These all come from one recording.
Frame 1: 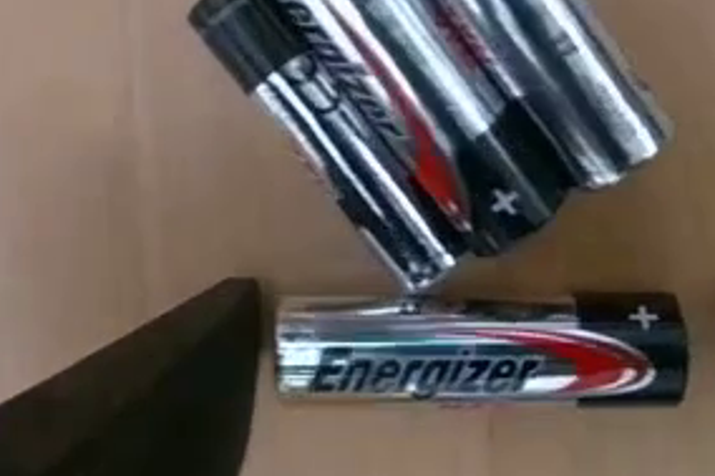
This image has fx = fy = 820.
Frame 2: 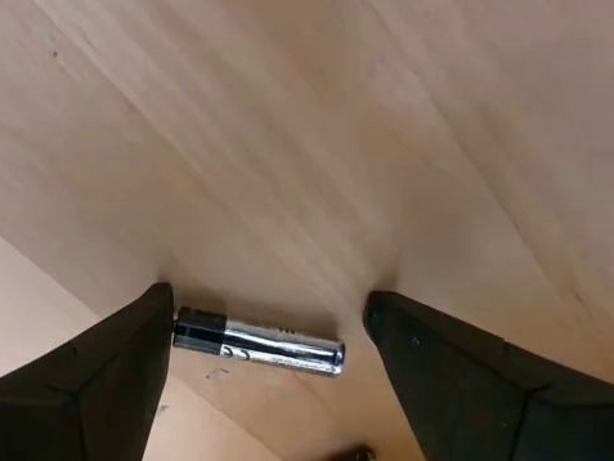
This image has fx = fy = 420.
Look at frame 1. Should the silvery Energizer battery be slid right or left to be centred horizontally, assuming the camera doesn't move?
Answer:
left
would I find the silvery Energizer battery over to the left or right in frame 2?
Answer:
left
